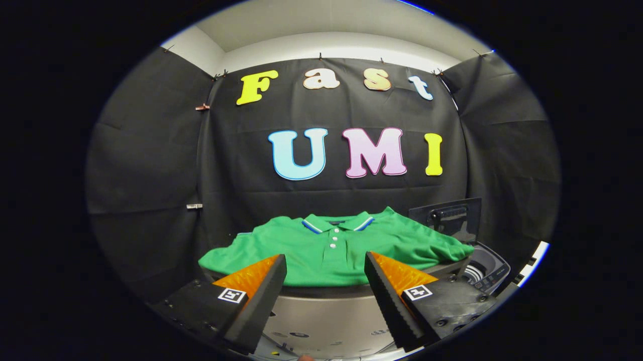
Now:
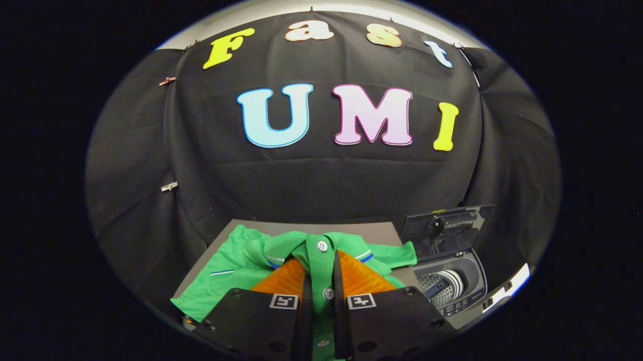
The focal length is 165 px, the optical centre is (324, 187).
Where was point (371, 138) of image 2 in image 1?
[374, 171]
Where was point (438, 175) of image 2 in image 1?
[434, 196]
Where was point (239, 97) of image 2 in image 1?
[270, 136]
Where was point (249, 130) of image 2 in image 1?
[277, 164]
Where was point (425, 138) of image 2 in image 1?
[417, 166]
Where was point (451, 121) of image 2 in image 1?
[437, 148]
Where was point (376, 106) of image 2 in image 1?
[375, 144]
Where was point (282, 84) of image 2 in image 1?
[304, 128]
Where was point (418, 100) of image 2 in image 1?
[407, 135]
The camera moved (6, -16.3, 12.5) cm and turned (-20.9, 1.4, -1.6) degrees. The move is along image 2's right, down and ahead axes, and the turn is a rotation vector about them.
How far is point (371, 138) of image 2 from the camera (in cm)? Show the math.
In image 1: (374, 171)
Lens distortion: too large to triangulate
Depth: about 67.6 cm
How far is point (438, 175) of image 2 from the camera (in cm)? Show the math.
In image 1: (434, 196)
Lens distortion: too large to triangulate
Depth: about 75.5 cm
